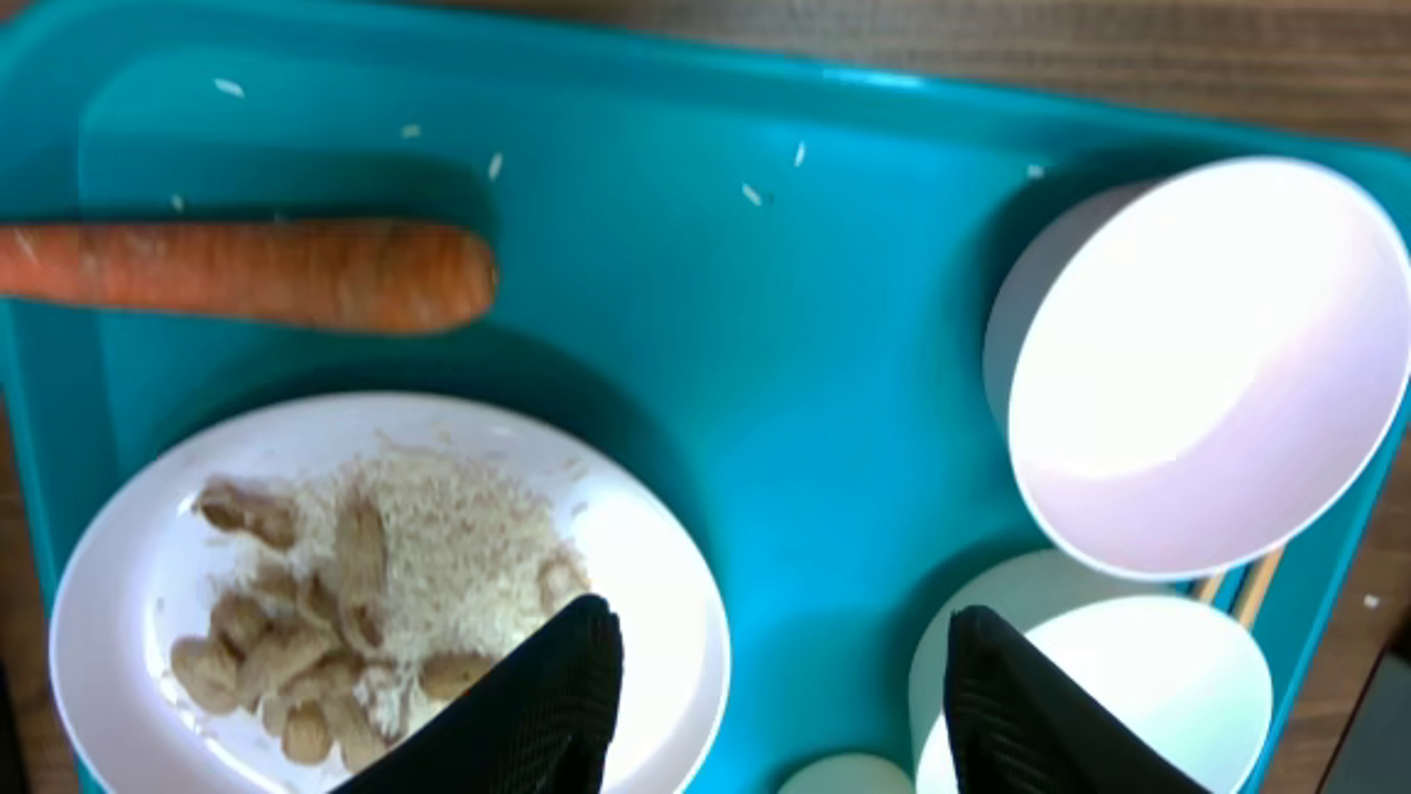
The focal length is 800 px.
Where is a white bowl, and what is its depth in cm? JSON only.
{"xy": [1201, 332], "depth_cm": 25.4}
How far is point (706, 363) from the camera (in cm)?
23.7
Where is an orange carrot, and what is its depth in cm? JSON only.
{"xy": [388, 278], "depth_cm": 18.8}
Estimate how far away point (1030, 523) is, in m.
0.275
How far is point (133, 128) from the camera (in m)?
0.192
